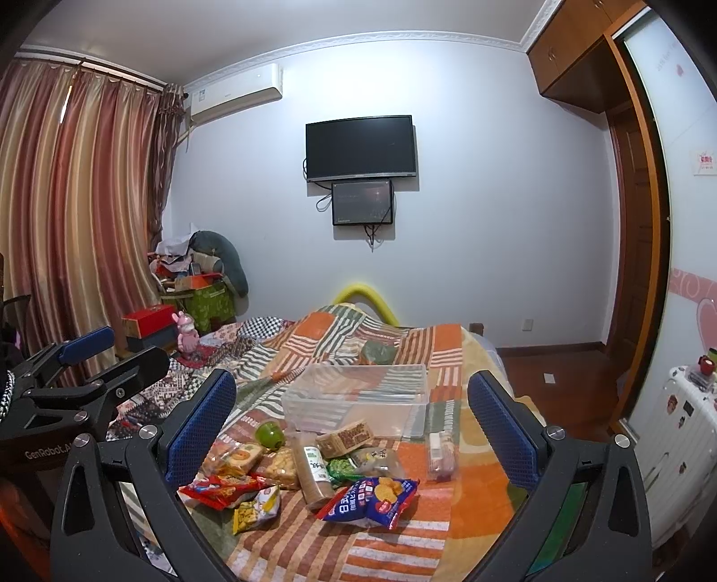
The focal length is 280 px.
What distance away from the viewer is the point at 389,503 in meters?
0.228

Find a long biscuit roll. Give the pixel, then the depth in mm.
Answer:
(314, 470), 301 mm

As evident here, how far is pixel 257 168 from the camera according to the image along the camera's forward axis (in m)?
1.827

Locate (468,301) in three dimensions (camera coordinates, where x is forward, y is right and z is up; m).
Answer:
(1.788, 0.813, -0.029)

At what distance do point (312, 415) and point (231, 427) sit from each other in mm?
180

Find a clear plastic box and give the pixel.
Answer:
(358,395)

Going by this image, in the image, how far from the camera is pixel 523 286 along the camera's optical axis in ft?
5.538

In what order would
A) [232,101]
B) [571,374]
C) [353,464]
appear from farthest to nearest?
1. [232,101]
2. [571,374]
3. [353,464]

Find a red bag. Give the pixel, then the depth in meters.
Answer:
(220,488), 0.276 meters

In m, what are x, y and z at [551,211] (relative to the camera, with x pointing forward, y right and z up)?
(1.517, 1.422, 0.611)

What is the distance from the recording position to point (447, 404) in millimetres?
492

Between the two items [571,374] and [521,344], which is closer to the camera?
[571,374]

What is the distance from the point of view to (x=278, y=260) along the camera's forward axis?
1.956m

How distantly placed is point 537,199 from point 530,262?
0.452 meters

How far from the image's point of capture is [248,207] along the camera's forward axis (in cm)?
190.5

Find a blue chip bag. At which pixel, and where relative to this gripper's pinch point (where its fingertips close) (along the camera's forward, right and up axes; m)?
(369,495), offset (0.112, 0.020, -0.175)

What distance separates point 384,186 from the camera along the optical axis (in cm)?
164.1

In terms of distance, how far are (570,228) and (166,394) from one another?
252.9 cm

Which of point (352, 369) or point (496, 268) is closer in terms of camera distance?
point (352, 369)

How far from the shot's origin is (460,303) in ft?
5.917

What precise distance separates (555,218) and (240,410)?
212.9cm
